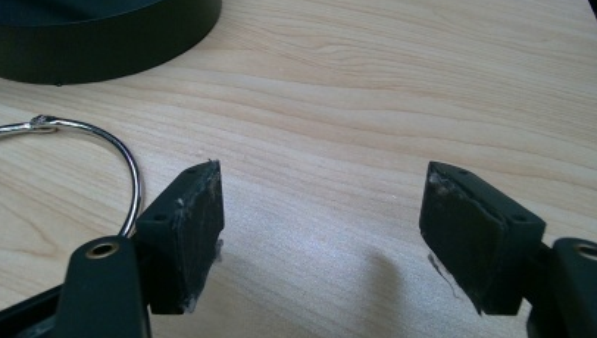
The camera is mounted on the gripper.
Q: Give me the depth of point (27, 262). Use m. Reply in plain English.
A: The depth of point (27, 262) is 0.104m.
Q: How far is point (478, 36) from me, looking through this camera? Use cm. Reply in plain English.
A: Seen from the camera, point (478, 36) lies at a depth of 21.2cm.
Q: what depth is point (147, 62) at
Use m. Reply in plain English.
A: Along the camera's viewing axis, point (147, 62) is 0.161m out.
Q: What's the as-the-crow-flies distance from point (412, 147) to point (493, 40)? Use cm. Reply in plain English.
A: From point (412, 147) to point (493, 40) it is 12.3cm.
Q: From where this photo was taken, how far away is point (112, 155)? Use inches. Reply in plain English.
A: The range from the camera to point (112, 155) is 5.2in.
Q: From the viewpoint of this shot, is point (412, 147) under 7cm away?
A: no
